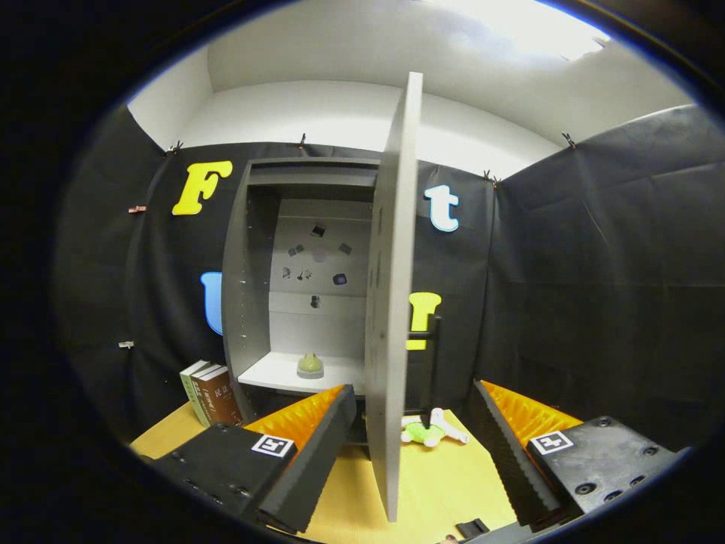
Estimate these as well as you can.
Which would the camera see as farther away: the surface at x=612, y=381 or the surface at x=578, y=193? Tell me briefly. It would be the surface at x=578, y=193.
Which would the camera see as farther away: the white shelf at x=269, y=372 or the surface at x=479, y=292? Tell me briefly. It would be the surface at x=479, y=292.
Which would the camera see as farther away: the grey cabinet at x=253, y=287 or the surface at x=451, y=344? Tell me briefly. It would be the surface at x=451, y=344.
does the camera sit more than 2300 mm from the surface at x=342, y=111 no
